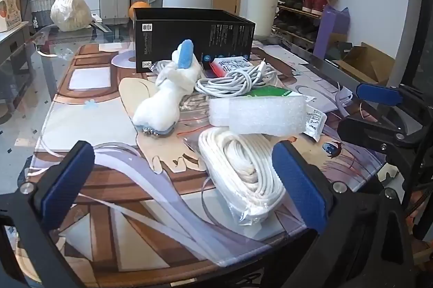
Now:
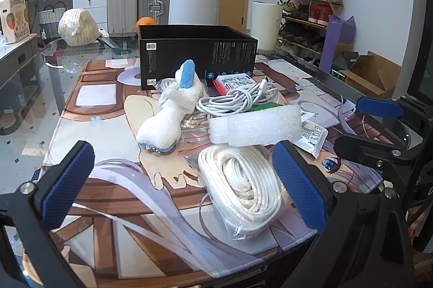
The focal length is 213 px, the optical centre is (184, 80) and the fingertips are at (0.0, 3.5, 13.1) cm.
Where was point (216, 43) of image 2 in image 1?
[213, 25]
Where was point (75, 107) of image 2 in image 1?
[68, 91]
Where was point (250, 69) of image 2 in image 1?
[247, 53]
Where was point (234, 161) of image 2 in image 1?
[236, 143]
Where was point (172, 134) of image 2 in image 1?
[170, 116]
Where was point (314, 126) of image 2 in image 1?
[313, 110]
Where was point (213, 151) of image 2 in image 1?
[213, 133]
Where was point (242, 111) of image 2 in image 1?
[242, 94]
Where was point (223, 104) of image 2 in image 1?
[223, 85]
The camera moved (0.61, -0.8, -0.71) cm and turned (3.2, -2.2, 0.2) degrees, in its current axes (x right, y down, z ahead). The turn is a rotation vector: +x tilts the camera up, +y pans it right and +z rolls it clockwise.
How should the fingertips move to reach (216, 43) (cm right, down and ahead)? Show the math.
In image 1: (213, 25)
Lens distortion: small
With the camera's turn undone = (213, 25) rotated by (-3.2, 2.2, -0.2) degrees = (221, 37)
Parallax in y = 37 - 43 = -6 px, too small to triangulate
Depth by eye ~ 29.5 cm
Right of the camera ~ 4.6 cm
Down from the camera ~ -5.2 cm
From the fingertips = (right, down, depth) - fingertips = (4.6, -5.2, 29.5) - (0.0, 3.5, 13.1) = (4.6, -8.7, 16.4) cm
Between the fingers? no
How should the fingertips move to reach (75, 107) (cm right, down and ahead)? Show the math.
In image 1: (68, 91)
Lens distortion: too large to triangulate
Depth by eye ~ 24.4 cm
Right of the camera ~ -13.9 cm
Down from the camera ~ 3.5 cm
From the fingertips = (right, down, depth) - fingertips = (-13.9, 3.5, 24.4) - (0.0, 3.5, 13.1) = (-13.9, 0.0, 11.3) cm
Between the fingers? no
